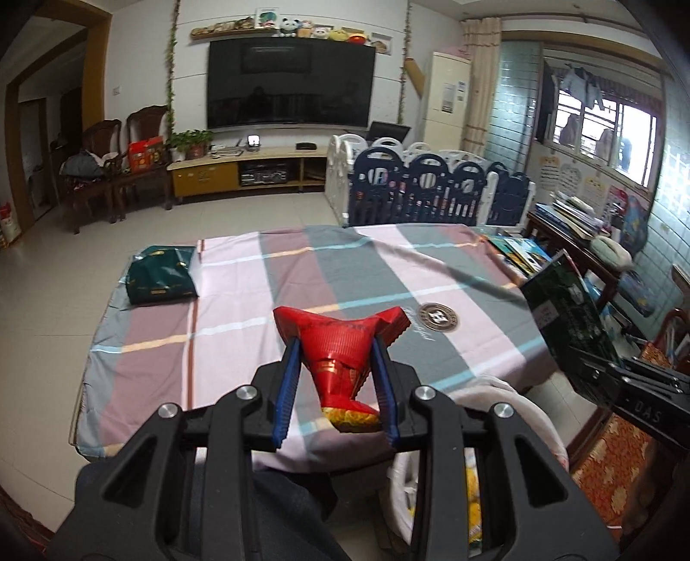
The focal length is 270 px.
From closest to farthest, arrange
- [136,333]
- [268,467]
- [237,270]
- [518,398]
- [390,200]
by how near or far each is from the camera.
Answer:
[268,467] → [518,398] → [136,333] → [237,270] → [390,200]

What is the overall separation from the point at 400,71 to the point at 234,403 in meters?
3.22

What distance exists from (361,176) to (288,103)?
1.37 m

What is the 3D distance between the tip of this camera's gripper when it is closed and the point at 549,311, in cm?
15.1

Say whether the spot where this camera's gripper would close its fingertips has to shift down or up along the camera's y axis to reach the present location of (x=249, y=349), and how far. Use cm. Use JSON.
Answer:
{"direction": "down", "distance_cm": 7.6}

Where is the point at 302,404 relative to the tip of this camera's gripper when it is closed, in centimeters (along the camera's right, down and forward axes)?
(-4.0, 13.1, 18.6)

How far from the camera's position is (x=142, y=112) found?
5.765 feet

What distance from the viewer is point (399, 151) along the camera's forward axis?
2266mm

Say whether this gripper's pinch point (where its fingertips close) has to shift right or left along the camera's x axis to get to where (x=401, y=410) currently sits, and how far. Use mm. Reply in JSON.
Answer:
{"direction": "right", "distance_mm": 20}

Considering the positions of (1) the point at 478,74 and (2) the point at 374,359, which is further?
(1) the point at 478,74

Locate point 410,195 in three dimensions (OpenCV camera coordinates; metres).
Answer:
(0.530, -0.563, 1.722)

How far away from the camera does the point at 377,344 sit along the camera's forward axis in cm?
10.8

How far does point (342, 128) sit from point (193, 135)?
149.5 cm

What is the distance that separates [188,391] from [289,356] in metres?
0.31

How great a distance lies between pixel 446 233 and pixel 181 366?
0.78 m

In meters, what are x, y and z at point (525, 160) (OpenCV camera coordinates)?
(1.977, -1.200, 1.997)

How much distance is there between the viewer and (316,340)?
0.347 ft

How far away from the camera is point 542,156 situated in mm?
2543

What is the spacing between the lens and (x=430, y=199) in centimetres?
176.3

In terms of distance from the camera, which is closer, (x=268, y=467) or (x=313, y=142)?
(x=268, y=467)

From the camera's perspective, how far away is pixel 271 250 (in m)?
0.62

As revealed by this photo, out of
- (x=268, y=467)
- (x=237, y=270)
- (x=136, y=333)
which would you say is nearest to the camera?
(x=268, y=467)

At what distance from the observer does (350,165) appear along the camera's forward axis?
5.059ft

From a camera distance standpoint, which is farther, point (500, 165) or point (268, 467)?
point (500, 165)

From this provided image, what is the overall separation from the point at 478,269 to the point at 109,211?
281.0 cm

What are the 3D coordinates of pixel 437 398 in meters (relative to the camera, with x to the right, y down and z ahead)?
(0.032, 0.037, 0.070)

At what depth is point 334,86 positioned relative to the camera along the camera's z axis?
7.116ft
